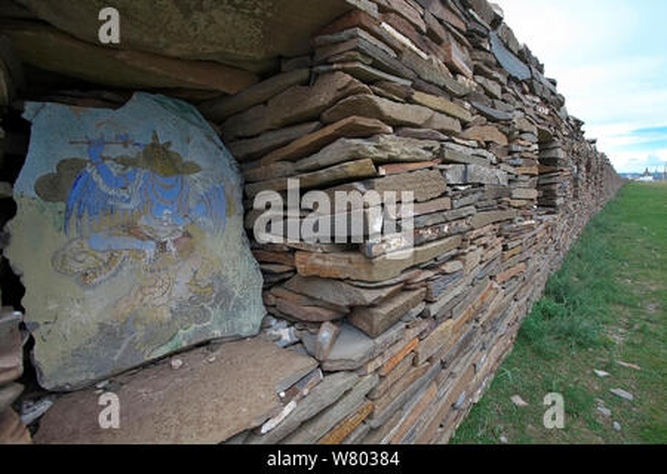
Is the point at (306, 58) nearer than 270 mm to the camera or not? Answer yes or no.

no

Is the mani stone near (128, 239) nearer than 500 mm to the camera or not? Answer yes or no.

no

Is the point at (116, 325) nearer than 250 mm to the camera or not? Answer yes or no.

no

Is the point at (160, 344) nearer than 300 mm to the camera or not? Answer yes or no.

no

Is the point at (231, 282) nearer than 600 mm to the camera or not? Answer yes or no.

no

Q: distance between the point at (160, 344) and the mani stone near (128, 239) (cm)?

about 19.2 cm

